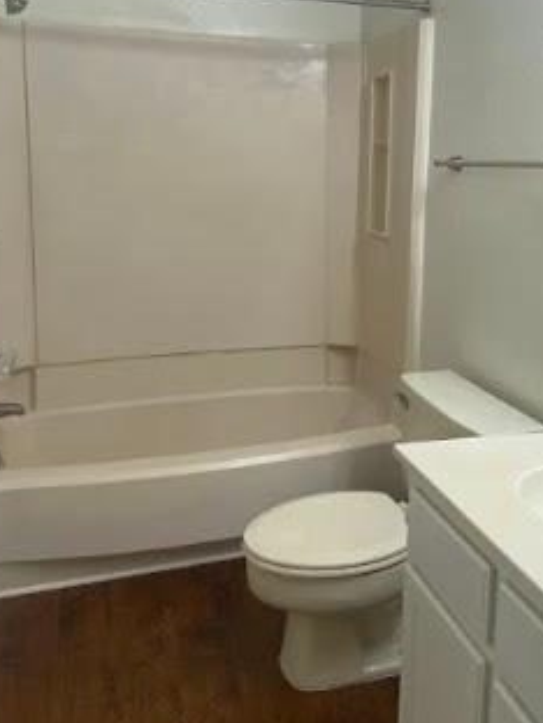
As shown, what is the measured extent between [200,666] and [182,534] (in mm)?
451

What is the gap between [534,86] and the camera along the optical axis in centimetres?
174

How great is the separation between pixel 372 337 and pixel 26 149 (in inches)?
59.9

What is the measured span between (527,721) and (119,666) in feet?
4.58

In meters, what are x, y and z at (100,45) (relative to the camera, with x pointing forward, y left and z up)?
(2.72, 0.64, 1.22)

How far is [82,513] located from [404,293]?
1.28 m

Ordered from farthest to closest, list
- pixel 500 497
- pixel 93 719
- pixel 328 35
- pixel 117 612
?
1. pixel 328 35
2. pixel 117 612
3. pixel 93 719
4. pixel 500 497

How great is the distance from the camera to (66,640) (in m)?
2.32

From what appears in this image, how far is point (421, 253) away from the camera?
2.42m

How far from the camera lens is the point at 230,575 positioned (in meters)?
2.61

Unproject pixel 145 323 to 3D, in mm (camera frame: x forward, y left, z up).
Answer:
(3055, 503, 181)

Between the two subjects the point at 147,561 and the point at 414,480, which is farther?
the point at 147,561

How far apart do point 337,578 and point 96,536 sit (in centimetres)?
94

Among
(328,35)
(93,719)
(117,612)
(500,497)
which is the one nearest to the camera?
(500,497)

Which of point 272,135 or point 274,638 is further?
point 272,135

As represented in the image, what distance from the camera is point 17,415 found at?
2.86 m

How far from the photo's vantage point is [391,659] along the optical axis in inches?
82.9

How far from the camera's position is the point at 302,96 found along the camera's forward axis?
292 centimetres

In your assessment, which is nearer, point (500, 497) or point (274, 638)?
point (500, 497)

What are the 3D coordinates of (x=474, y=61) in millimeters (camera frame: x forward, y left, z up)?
(1994, -597, 885)

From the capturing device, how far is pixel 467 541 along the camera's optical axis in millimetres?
1221

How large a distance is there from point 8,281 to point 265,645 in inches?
64.0

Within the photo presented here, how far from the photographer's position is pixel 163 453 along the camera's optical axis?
318 centimetres
